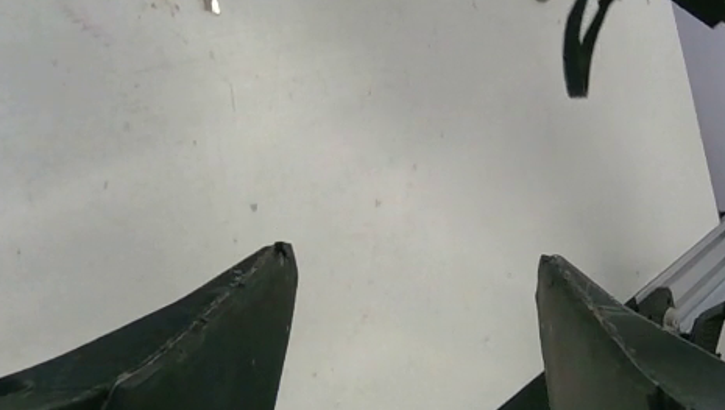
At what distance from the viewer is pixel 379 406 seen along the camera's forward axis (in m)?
0.47

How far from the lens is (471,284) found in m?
0.52

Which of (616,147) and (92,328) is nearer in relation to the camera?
(92,328)

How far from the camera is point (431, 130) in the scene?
1.663 feet

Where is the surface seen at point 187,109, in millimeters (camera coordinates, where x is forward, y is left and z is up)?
(399, 99, 55)

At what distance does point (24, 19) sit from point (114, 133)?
2.72 inches

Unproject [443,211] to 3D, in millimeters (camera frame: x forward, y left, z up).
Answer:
(512, -63, -5)

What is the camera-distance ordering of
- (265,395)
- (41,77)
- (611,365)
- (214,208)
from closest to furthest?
1. (611,365)
2. (265,395)
3. (41,77)
4. (214,208)

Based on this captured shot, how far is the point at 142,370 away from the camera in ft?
0.28

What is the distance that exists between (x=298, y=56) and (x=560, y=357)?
357 millimetres

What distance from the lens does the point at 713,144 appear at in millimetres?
798

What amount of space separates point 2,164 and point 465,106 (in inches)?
12.66

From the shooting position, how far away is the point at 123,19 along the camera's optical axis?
380mm

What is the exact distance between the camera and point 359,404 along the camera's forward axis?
459 mm

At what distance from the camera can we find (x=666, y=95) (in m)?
0.72

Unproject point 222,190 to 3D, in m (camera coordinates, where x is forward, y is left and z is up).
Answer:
(0.409, 0.081, 0.009)

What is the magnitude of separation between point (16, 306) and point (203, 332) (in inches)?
11.27

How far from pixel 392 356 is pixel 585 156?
0.28 metres

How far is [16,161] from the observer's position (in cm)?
34.8

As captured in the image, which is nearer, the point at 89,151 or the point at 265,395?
the point at 265,395

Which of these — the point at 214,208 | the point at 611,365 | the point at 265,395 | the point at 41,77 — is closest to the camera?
the point at 611,365

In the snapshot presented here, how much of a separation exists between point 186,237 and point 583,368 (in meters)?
0.33

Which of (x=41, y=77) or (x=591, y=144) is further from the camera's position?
(x=591, y=144)
